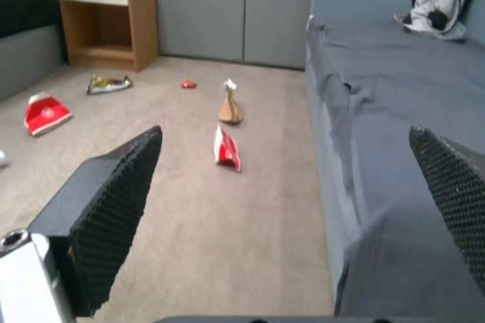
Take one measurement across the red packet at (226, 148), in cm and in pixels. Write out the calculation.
Physical span ≈ 7.5 cm
Edge pixels: (214, 151), (237, 147)
Span in pixels = sqrt((237 - 214)^2 + (151 - 147)^2) = 23 px
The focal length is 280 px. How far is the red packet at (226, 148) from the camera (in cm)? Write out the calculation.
Distance from the camera = focal length * physical span / span in pixels = 280 * 7.5 / 23 = 91.3 cm
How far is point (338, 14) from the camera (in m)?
1.466
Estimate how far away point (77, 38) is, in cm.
157.9
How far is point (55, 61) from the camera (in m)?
1.473
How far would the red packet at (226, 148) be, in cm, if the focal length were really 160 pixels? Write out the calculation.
Distance from the camera = focal length * physical span / span in pixels = 160 * 7.5 / 23 = 52.2 cm
